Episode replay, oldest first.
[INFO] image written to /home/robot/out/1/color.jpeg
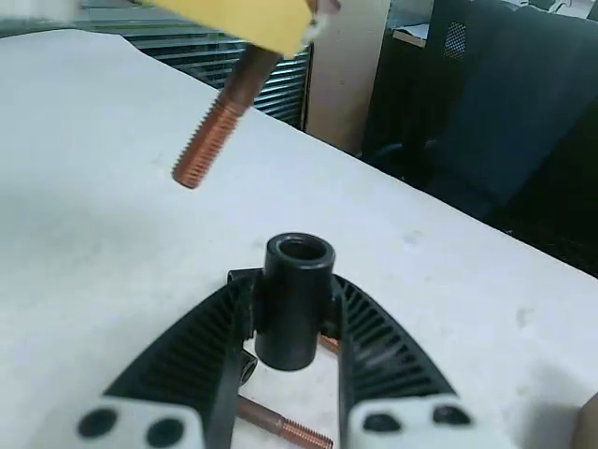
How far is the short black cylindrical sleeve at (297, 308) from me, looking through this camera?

11.9 cm.

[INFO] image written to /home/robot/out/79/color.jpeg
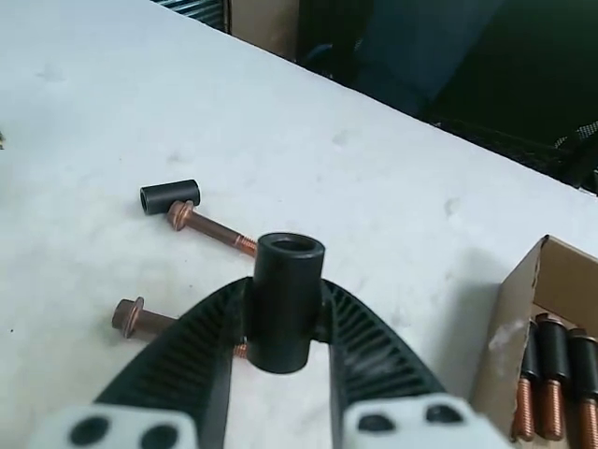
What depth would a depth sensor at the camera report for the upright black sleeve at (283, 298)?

12.0 cm.

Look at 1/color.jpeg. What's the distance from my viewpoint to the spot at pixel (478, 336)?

30.0 cm.

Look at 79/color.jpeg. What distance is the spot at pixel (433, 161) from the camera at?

37.8 cm.

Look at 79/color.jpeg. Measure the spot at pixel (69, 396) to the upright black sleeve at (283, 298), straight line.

12.8 cm.

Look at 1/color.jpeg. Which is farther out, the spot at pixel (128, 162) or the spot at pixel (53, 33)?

The spot at pixel (53, 33).

